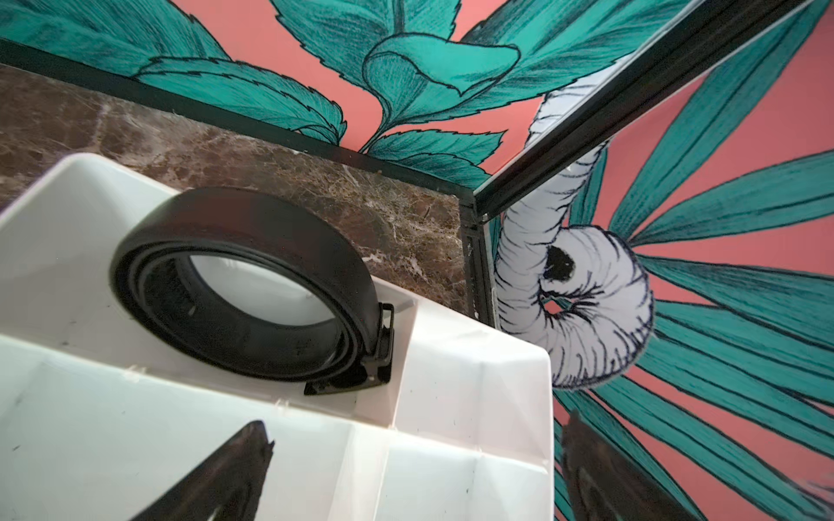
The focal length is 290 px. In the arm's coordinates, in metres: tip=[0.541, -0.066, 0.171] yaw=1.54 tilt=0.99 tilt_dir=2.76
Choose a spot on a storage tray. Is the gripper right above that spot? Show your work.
Storage tray: pixel (473, 374)
Going straight down, the gripper lands at: (321, 421)
Gap right in the picture ~ 0.127 m
Gap up in the picture ~ 0.035 m
Picture right, in the arm's axes = (cos(yaw), sin(yaw)) = (cos(1.54), sin(1.54)) = (0.031, 1.000)
Picture up, in the arm's axes = (-sin(yaw), cos(yaw)) = (-1.000, 0.031)
Move = gap right * picture right + gap up * picture up = 0.127 * (0.031, 1.000) + 0.035 * (-1.000, 0.031) = (-0.031, 0.128) m
Goal = tip + move = (0.541, -0.066) + (-0.031, 0.128) = (0.510, 0.062) m
Distance to move = sqrt((-0.031)**2 + 0.128**2) = 0.132 m
Lined up (within 0.02 m)? 0.132 >= 0.02, so no
